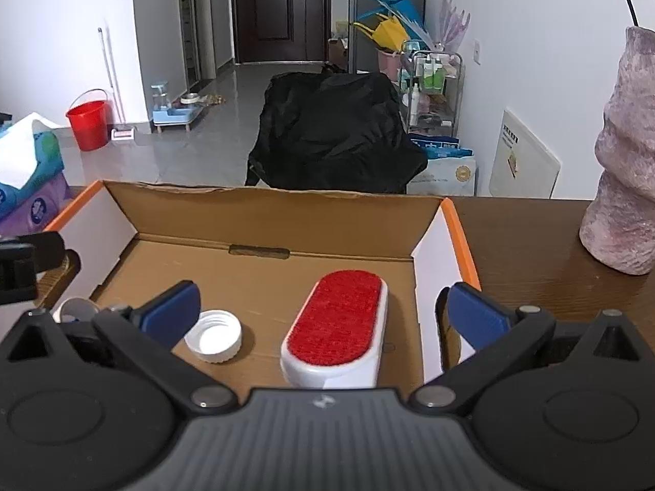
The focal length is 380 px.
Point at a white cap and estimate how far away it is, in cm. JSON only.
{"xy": [213, 337], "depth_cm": 25.0}
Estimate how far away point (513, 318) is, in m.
0.091
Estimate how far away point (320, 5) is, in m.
4.081
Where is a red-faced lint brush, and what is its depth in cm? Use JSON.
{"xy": [336, 324], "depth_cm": 21.8}
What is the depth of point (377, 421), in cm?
5.0
